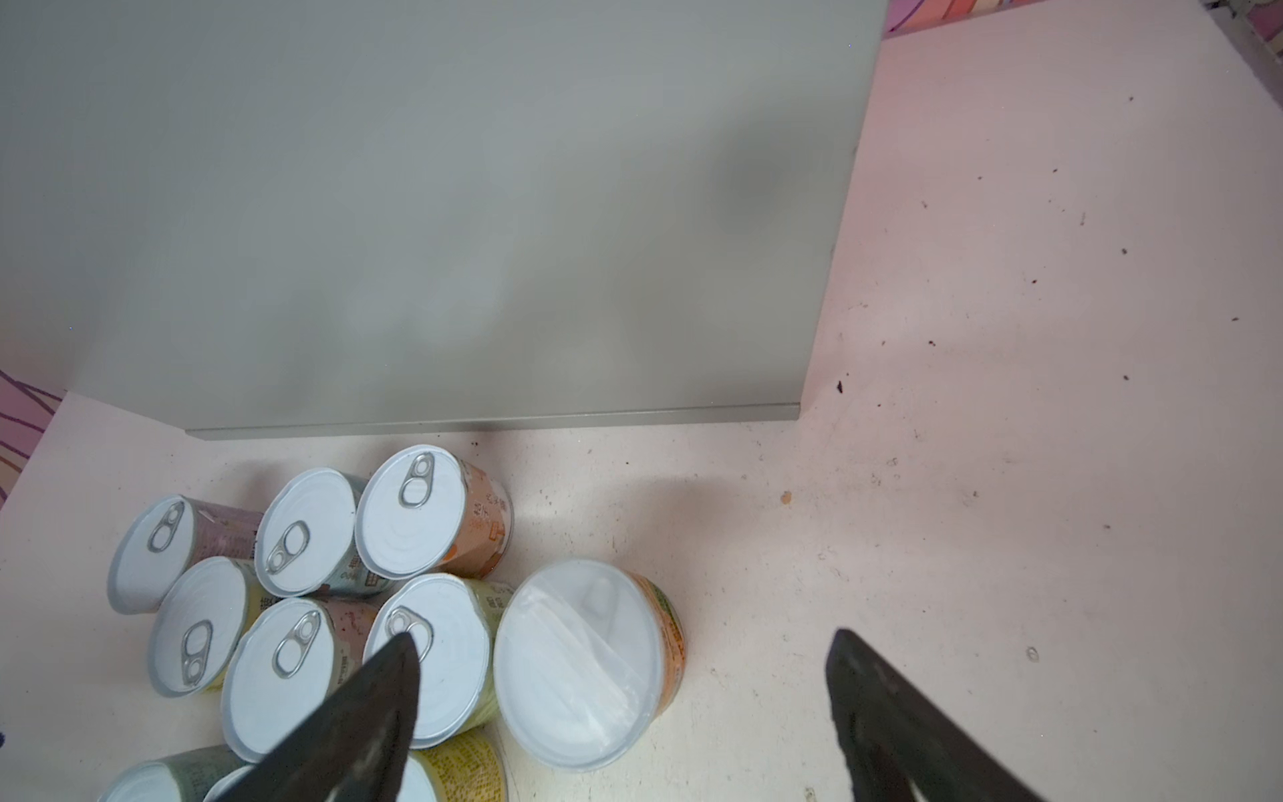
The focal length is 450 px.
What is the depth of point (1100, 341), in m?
0.26
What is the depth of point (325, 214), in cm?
16.0
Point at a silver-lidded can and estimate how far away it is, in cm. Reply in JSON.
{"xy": [305, 555], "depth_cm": 28.0}
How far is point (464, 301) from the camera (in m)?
0.20
